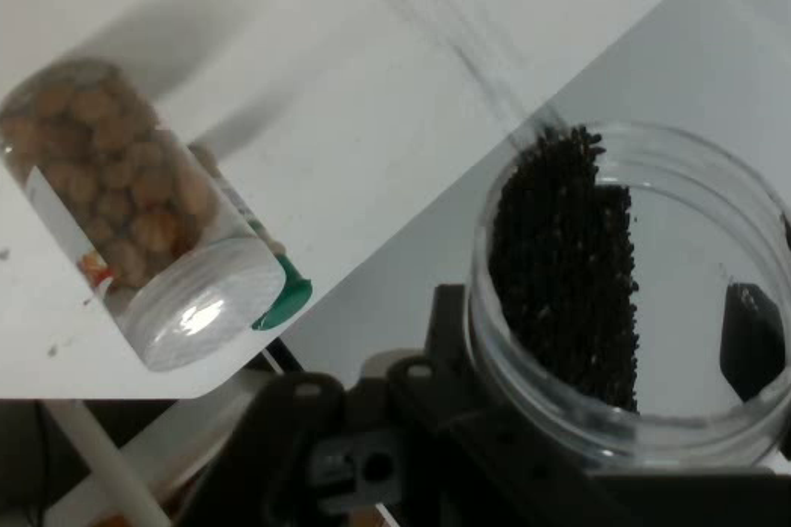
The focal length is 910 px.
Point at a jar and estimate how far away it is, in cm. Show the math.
Pixel: (181, 274)
Edges: (41, 73), (229, 339)
Span in the image = sqrt((229 - 41)**2 + (339 - 73)**2) = 326 px
Real span ~ 13.4 cm
Distance from the camera = focal length * real span / span in the image = 910 * 13.4 / 326 = 37.4 cm
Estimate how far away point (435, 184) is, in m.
0.819
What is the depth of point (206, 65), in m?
0.448
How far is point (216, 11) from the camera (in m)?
0.422
